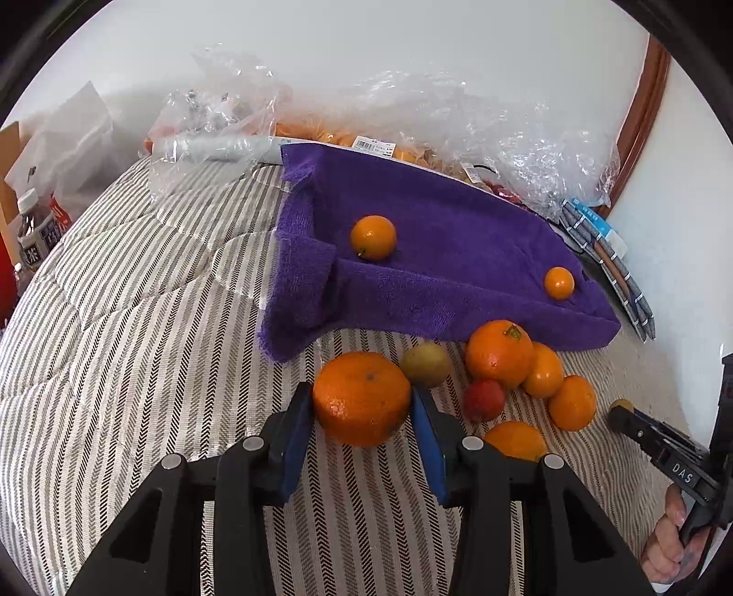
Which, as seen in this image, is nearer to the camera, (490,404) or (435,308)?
(490,404)

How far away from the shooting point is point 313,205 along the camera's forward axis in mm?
170

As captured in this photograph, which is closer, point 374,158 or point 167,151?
point 167,151

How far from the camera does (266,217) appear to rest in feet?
0.685

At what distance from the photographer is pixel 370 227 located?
0.591 feet

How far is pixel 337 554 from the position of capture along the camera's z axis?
8.1cm

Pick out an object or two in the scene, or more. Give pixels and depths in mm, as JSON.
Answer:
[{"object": "purple towel", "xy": [435, 256], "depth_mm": 225}, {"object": "greenish fruit", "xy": [425, 364], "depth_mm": 134}, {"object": "large orange", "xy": [361, 398], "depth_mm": 101}, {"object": "red fruit", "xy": [483, 400], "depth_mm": 129}]

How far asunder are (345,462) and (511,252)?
0.271 metres

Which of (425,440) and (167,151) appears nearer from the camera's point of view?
(425,440)

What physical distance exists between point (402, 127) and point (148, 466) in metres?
0.475

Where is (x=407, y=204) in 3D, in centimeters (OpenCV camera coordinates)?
(4.8, -11.9, 27.5)

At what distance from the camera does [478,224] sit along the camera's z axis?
0.968 feet

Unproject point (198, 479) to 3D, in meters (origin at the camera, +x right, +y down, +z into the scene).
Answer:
(-0.048, 0.047, 0.062)

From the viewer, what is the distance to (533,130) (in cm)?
31.7

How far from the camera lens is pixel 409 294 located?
0.477ft

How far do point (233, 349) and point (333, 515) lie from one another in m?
0.091

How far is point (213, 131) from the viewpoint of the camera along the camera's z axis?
20.3 centimetres

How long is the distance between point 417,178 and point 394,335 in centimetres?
21.3
